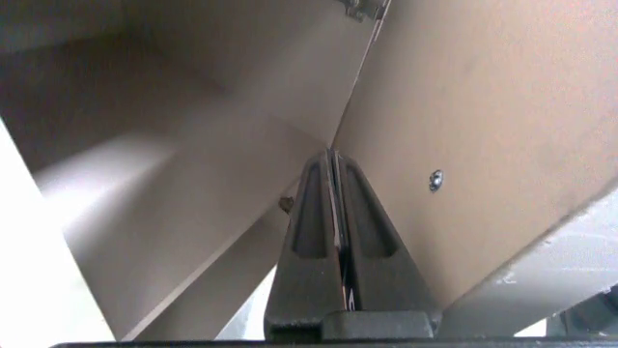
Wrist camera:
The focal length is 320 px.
How far away from the viewer does point (49,87) sit? (Unit: cm) Answer: About 45.7 cm
Where along the depth axis is point (35,103), counting from the camera? (Unit: cm) Answer: About 42.6 cm
Is point (98,285) out past 10 cm from the camera? (yes/no) Answer: Yes
What's the depth to point (119,213)? (Unit: cm) Answer: About 34.2 cm
Quick one: depth of point (138,83)? (Unit: cm) Answer: About 51.2 cm
